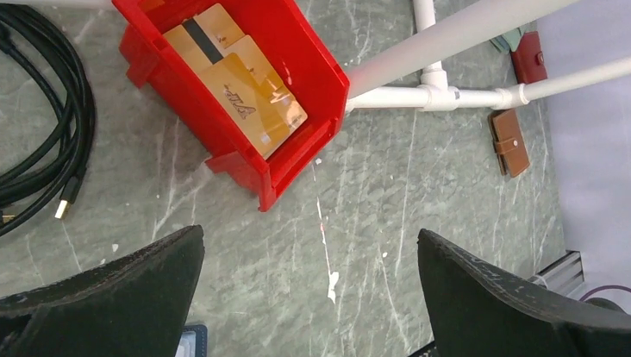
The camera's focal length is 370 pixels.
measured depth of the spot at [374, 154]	17.6in.
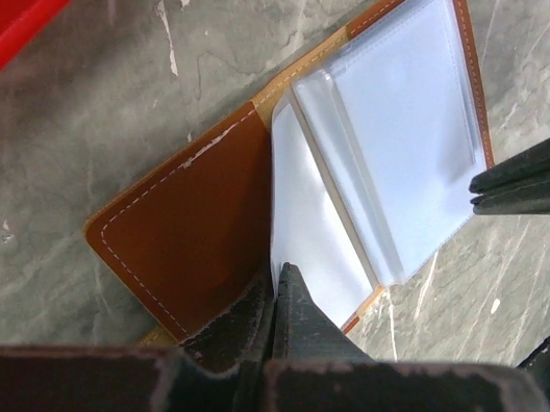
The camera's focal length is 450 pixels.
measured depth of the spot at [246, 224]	5.7in.
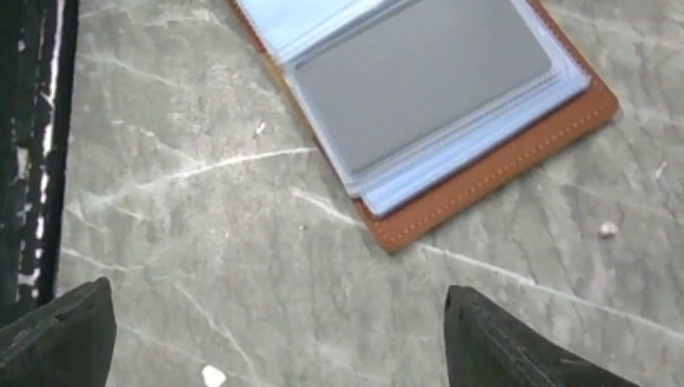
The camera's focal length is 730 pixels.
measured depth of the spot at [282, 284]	11.3in.
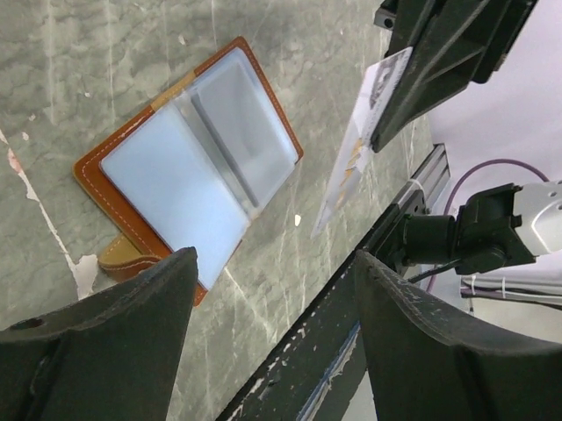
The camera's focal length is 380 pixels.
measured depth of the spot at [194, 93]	9.0in.
